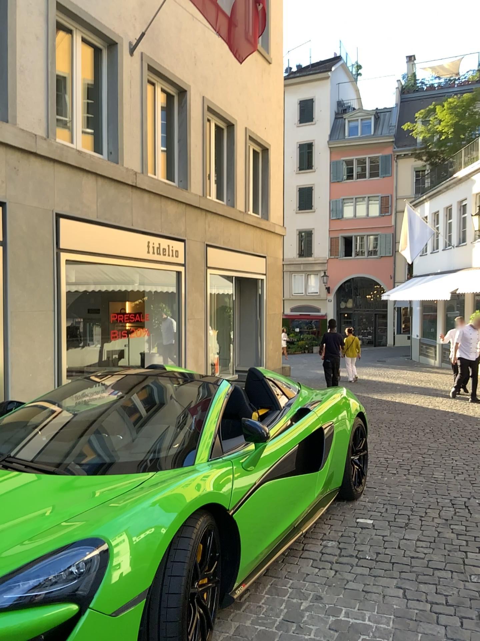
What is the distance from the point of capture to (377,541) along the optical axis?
11.5 feet

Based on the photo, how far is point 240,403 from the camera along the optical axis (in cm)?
290

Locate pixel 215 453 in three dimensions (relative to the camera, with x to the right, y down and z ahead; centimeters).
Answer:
(-12, 70, 266)

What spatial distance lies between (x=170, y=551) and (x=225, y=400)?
97 centimetres

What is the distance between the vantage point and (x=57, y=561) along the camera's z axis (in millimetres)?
1791

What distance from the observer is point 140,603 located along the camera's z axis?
73.7 inches

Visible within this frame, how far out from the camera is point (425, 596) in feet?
9.10

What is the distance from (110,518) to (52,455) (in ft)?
2.19

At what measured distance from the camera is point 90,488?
7.13 ft

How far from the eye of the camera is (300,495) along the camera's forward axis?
129 inches

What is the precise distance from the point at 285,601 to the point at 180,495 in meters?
1.07

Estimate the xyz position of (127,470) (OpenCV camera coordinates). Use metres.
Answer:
(-0.49, 0.69, 2.35)

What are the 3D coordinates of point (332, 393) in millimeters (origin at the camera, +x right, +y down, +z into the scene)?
(749, 636, 4266)

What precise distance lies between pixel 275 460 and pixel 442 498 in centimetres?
218

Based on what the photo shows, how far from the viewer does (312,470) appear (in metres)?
3.58

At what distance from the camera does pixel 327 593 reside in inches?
111
